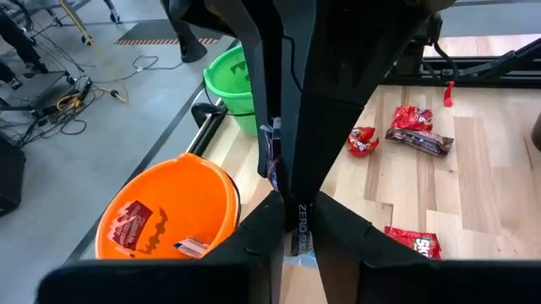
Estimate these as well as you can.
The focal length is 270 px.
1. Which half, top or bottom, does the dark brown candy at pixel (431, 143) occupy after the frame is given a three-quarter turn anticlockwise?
bottom
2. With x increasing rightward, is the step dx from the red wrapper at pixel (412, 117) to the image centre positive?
no
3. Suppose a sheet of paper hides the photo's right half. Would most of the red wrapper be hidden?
yes
